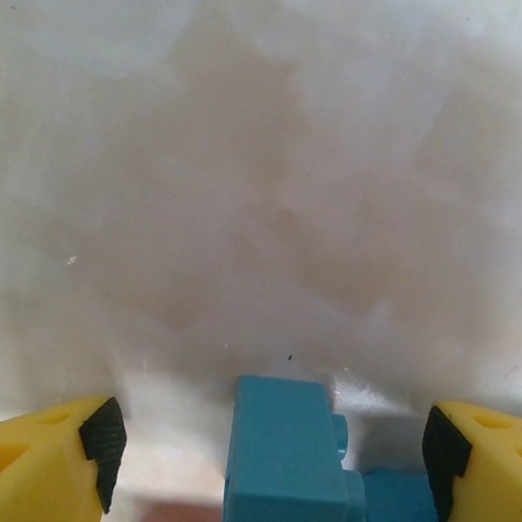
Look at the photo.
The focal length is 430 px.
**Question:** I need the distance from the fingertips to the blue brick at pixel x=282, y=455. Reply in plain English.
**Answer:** Straight-line range from the fingertips to the blue brick at pixel x=282, y=455: 1.9 centimeters.

